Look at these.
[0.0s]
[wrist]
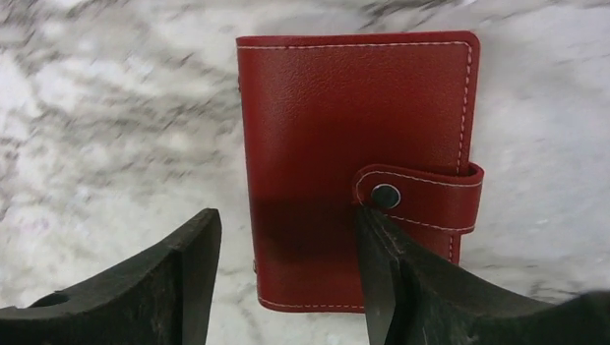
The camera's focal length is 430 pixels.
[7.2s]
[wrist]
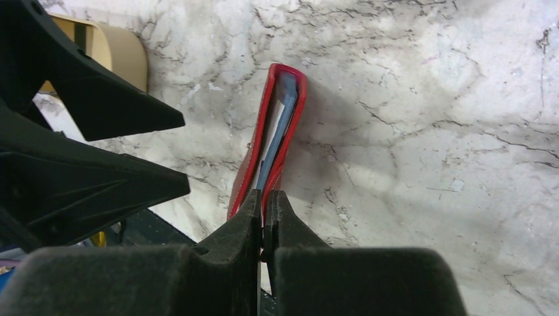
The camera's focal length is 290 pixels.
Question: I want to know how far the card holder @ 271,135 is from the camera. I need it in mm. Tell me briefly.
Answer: 166 millimetres, roughly.

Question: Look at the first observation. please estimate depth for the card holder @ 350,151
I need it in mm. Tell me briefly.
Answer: Depth: 136 millimetres.

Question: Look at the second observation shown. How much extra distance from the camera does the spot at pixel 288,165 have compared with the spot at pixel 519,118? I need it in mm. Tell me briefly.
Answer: That's about 86 millimetres.

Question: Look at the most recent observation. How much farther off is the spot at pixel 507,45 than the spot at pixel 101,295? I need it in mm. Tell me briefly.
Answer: The spot at pixel 507,45 is 117 millimetres farther back.

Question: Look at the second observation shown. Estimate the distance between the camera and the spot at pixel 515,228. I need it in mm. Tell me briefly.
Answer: Around 160 millimetres.

